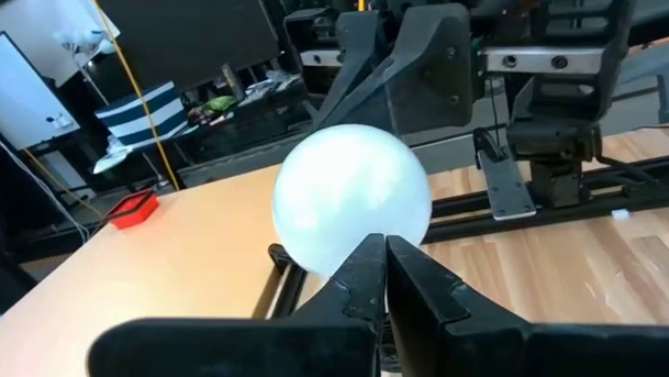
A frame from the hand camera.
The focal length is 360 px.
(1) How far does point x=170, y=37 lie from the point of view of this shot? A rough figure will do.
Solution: Approx. 3119mm.
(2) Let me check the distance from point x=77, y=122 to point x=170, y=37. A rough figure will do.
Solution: Approx. 1146mm.
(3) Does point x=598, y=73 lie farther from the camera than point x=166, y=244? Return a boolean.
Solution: False
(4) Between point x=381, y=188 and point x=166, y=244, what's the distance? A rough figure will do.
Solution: Approx. 796mm.
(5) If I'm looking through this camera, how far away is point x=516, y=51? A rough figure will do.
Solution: Approx. 156mm.
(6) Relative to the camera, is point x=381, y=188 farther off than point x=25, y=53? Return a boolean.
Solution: False
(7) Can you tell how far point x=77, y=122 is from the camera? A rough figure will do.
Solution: Approx. 3227mm.
